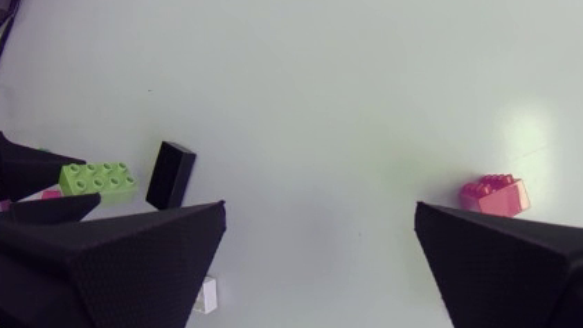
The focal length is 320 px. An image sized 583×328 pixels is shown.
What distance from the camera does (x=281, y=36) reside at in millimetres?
270

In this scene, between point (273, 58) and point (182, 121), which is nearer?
point (273, 58)

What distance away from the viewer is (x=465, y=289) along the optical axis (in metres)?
0.076

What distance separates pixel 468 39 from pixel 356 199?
0.529 feet

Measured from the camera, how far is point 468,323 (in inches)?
2.84

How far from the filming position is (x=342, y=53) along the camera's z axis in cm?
25.0

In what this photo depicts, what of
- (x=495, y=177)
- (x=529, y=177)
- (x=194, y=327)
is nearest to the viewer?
(x=495, y=177)

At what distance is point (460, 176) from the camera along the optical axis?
0.216m

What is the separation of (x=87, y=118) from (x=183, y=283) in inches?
15.20

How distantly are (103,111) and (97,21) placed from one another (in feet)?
0.513

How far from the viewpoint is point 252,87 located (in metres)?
0.277

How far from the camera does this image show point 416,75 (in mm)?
229

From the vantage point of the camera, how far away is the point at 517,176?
19.9 centimetres

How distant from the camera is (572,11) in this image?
0.174 meters

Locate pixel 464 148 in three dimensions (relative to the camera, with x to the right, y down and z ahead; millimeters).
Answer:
(131, -9, 215)

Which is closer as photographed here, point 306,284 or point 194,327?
point 306,284

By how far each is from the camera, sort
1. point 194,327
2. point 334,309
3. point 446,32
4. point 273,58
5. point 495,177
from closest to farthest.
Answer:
point 495,177 < point 446,32 < point 334,309 < point 273,58 < point 194,327

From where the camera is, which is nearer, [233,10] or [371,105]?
[371,105]

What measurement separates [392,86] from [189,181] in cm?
20.7

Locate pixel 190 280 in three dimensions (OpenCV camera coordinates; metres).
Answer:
(-0.032, 0.037, 0.091)

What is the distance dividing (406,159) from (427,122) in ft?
0.110

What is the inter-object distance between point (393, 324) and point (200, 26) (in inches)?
13.40

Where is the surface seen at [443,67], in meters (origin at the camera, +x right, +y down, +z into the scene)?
(0.120, -0.075, 0.221)
